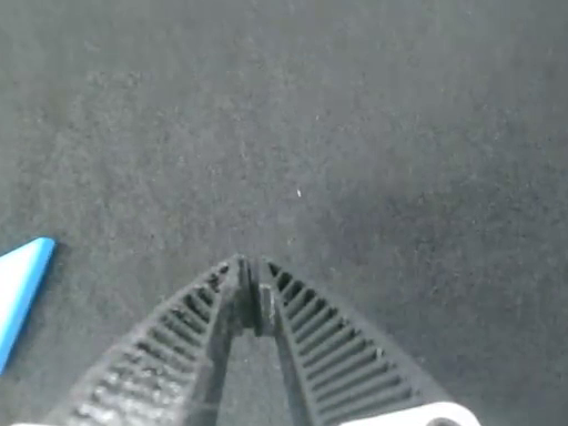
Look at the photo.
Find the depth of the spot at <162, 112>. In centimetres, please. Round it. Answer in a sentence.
The distance between the lens and the spot at <162, 112> is 18 cm.

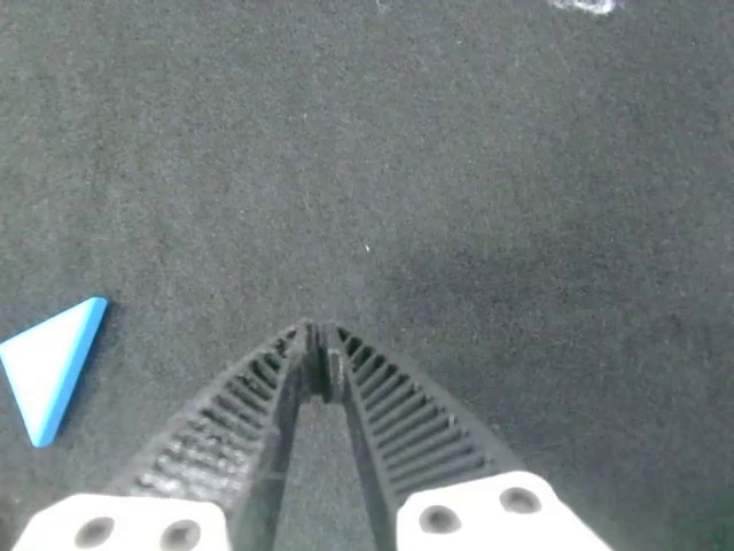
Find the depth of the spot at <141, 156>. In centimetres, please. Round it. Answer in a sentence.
The distance between the lens and the spot at <141, 156> is 18 cm.

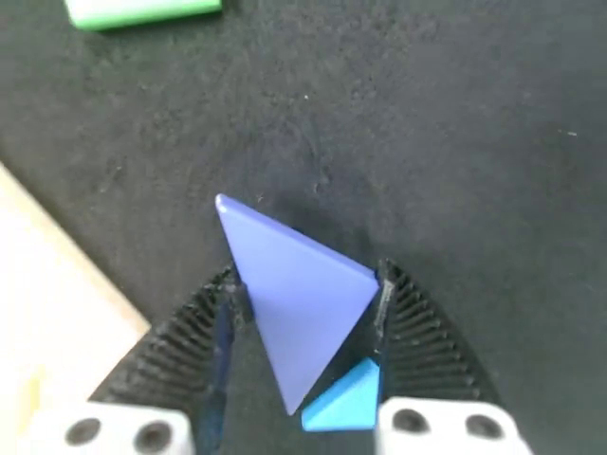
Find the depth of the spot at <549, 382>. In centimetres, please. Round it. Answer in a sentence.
The distance between the lens and the spot at <549, 382> is 17 cm.

